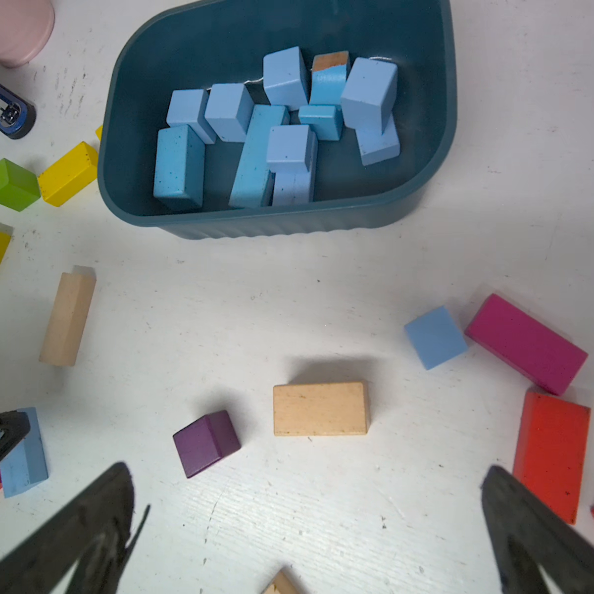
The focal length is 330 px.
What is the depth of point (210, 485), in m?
0.247
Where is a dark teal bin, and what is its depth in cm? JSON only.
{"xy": [433, 170], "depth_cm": 18.4}
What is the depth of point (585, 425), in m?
0.189
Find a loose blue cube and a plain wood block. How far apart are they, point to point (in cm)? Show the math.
Loose blue cube: pixel (434, 338), depth ≈ 21.6 cm
Plain wood block: pixel (319, 409), depth ≈ 21.0 cm
Difference in the image plane ≈ 8.5 cm
Depth difference = 21.6 − 21.0 = 0.6 cm
Distance = √(difference in the image plane² + depth difference²) = √(8.5² + 0.6²) = 8.5 cm
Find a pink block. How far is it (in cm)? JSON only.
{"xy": [525, 342], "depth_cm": 20.3}
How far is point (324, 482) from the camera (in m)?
0.229
